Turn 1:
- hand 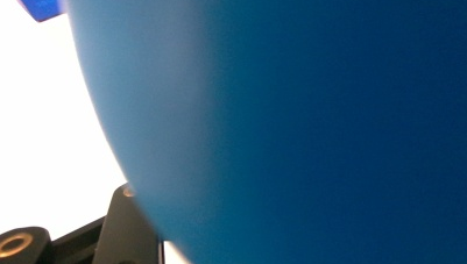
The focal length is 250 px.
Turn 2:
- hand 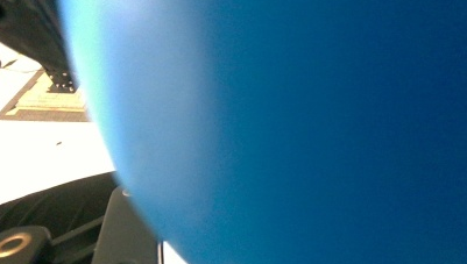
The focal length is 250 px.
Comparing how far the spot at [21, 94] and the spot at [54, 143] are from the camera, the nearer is the spot at [54, 143].
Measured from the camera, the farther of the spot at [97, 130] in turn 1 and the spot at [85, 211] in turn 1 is the spot at [97, 130] in turn 1.
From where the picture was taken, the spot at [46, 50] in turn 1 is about 0.29 m away.
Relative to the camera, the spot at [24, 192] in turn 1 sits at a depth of 0.18 m.
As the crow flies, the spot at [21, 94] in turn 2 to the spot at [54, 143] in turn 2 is 0.52 m.
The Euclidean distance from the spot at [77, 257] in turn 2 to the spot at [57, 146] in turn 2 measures 1.38 m.
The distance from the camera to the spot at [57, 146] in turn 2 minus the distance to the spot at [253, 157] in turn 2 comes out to 1.15 m.
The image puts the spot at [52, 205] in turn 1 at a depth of 0.18 m.
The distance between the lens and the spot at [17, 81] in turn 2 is 1.56 m.
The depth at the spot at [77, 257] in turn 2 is 0.07 m.
